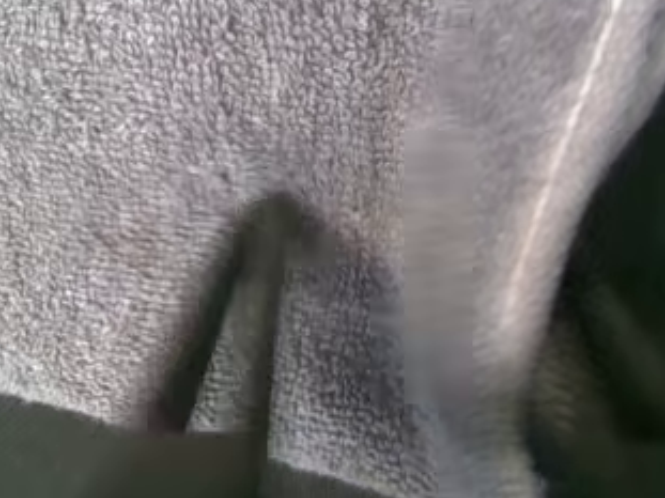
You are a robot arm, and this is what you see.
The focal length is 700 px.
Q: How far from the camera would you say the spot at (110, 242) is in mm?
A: 134 mm
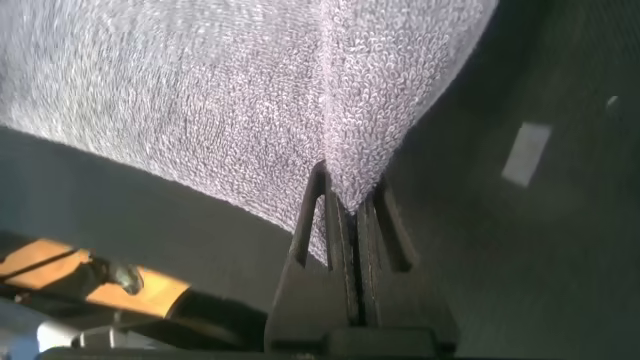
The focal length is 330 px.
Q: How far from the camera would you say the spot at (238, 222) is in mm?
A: 239 mm
